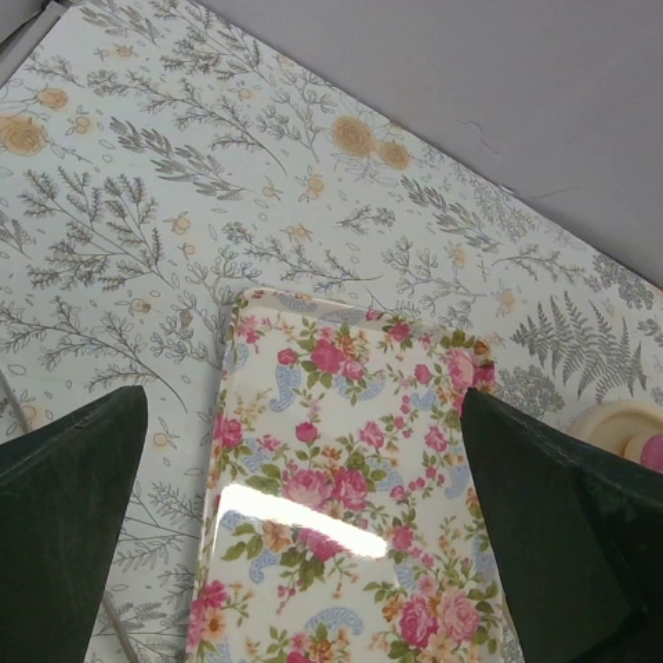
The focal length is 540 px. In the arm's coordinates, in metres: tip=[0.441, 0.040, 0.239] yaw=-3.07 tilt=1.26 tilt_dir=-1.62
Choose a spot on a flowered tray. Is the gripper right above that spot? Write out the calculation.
Flowered tray: at (346, 551)
Going straight down, the gripper lands at: (179, 478)
Offset right in the picture ≈ 0.112 m
Offset up in the picture ≈ -0.042 m
Picture right, in the arm's axes = (cos(yaw), sin(yaw)) = (cos(-3.07), sin(-3.07)) = (-0.997, -0.072)
Picture up, in the arm's axes = (-sin(yaw), cos(yaw)) = (0.072, -0.997)
Move = offset right * picture right + offset up * picture up = 0.112 * (-0.997, -0.072) + (-0.042) * (0.072, -0.997) = (-0.115, 0.034) m
Goal = tip + move = (0.441, 0.040) + (-0.115, 0.034) = (0.326, 0.074) m
Distance to move = sqrt((-0.115)^2 + 0.034^2) = 0.120 m
Lined up (within 0.02 m)? 0.120 >= 0.02, so no
